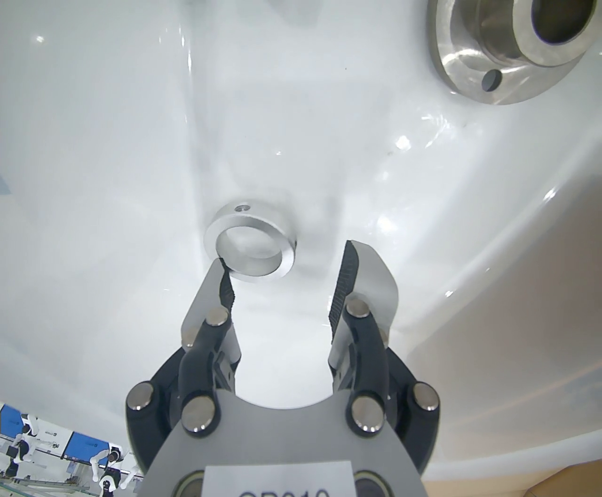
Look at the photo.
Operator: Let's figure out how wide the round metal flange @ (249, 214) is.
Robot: 5.3 centimeters
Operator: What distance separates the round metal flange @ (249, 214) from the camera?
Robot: 11.7 centimeters
